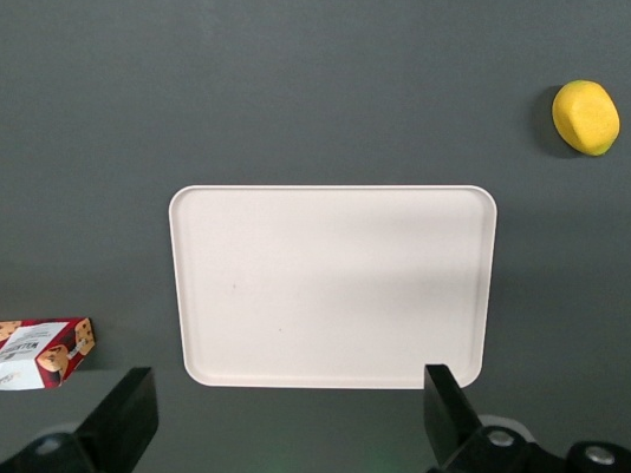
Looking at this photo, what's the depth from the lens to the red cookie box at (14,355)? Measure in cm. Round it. ~53 cm
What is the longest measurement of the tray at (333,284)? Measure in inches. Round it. ~15 in
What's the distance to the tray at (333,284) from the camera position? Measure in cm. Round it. ~56 cm
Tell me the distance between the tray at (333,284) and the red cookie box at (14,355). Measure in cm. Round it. ~38 cm
